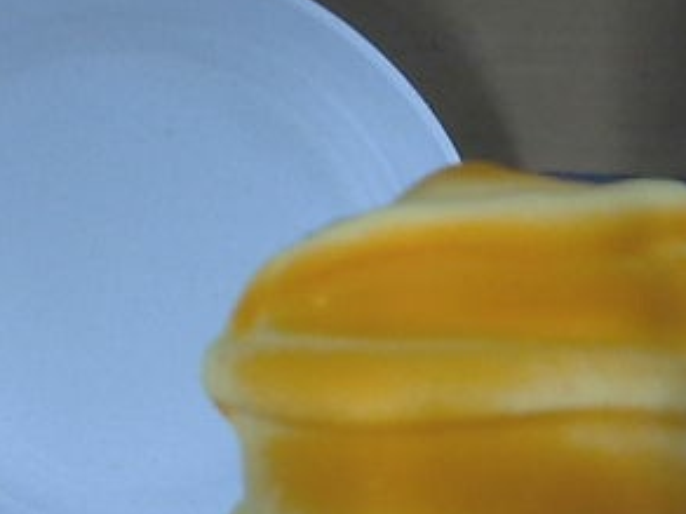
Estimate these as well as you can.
**Tell me whether the surface at x=466, y=214 is closer to the camera than the surface at x=120, y=156. Answer yes or no.**
yes

**Let me know the depth of the surface at x=466, y=257. I need it in centimetres.**
approximately 13.0 cm

**Verify: the surface at x=250, y=353 has smaller depth from the camera than the surface at x=71, y=494. Answer yes or no.**
yes

**Next, the distance between the surface at x=120, y=156 and the surface at x=466, y=257. I need it in centimetres.**
approximately 19.4 cm

